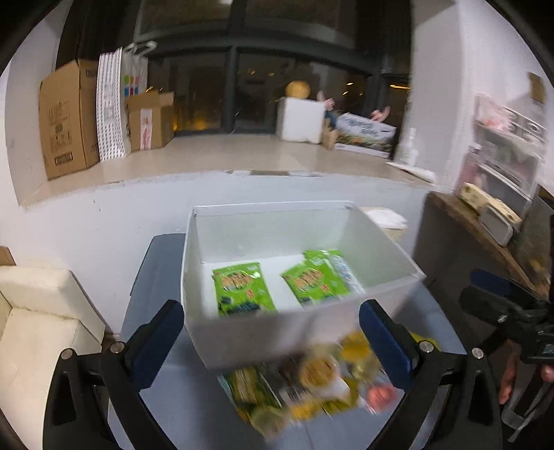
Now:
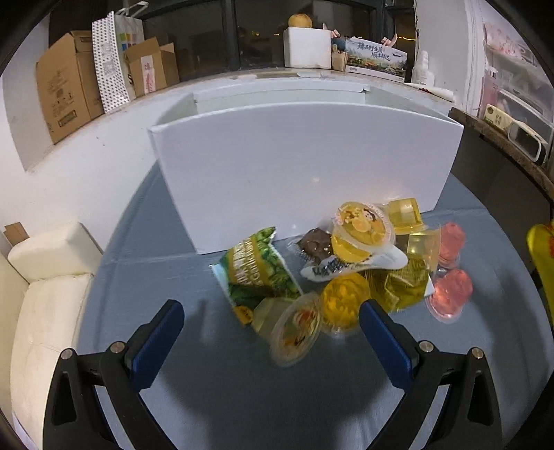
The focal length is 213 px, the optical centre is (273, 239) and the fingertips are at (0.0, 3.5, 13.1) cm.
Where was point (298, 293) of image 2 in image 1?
[279, 407]
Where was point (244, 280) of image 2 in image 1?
[245, 398]
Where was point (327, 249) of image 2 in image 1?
[295, 378]
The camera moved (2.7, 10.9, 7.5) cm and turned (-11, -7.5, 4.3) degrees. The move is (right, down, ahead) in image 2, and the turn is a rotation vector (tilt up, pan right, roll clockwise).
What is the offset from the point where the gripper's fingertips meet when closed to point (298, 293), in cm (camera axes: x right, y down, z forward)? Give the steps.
Same point in image 1: (279, 407)
Lens distortion: too large to triangulate
Estimated depth ≈ 13.9 cm
Right of the camera = (x − centre x) × depth / focal length = (298 − 273) × 13.9 / 213 = 1.6 cm
Down from the camera = (y − centre y) × depth / focal length = (293 − 239) × 13.9 / 213 = 3.5 cm
Offset = (right, down, depth) − fingertips = (1.6, 3.5, 13.9) − (0.0, 3.5, 13.1) = (1.6, 0.0, 0.8) cm
Between the fingers? maybe
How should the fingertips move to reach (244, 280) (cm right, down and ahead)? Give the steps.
Same point in image 1: (245, 398)
Lens distortion: too large to triangulate
Estimated depth ≈ 14.1 cm
Right of the camera = (x − centre x) × depth / focal length = (244 − 273) × 14.1 / 213 = -1.9 cm
Down from the camera = (y − centre y) × depth / focal length = (280 − 239) × 14.1 / 213 = 2.7 cm
Offset = (right, down, depth) − fingertips = (-1.9, 2.7, 14.1) − (0.0, 3.5, 13.1) = (-1.9, -0.8, 1.0) cm
Between the fingers? maybe
